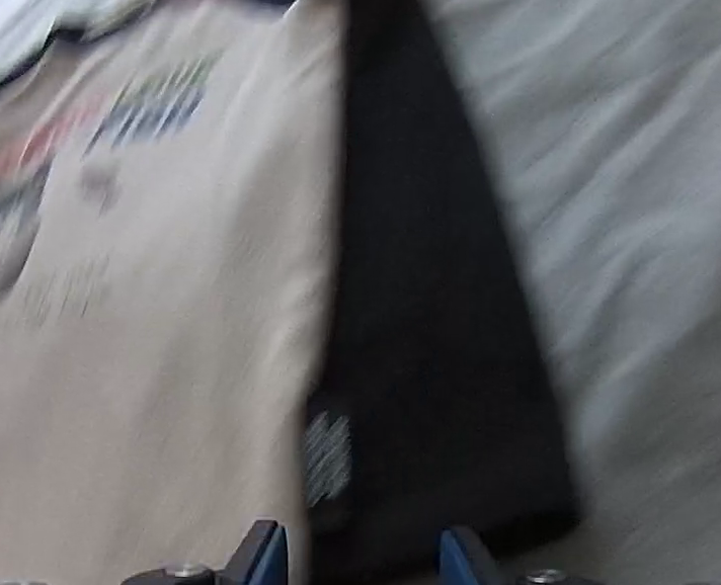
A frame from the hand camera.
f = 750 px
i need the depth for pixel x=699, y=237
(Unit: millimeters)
around 194 millimeters

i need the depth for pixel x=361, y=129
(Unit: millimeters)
around 286 millimeters

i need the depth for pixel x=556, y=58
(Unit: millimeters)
around 268 millimeters

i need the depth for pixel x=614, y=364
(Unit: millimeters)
around 184 millimeters

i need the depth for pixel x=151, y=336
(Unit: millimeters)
around 270 millimeters

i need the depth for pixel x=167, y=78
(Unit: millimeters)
around 405 millimeters

